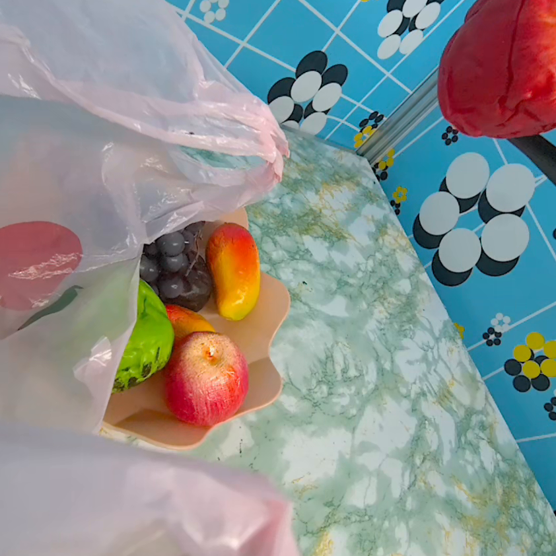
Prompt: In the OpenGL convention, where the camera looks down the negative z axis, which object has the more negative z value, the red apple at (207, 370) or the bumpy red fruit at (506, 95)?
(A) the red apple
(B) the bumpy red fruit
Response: A

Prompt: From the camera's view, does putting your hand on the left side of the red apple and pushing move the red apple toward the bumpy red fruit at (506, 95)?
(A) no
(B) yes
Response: B

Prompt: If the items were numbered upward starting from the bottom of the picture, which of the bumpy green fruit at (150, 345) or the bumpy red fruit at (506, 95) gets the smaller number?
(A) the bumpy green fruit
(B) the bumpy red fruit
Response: A

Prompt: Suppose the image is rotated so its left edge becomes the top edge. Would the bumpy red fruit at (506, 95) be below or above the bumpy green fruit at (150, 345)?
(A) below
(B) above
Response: A

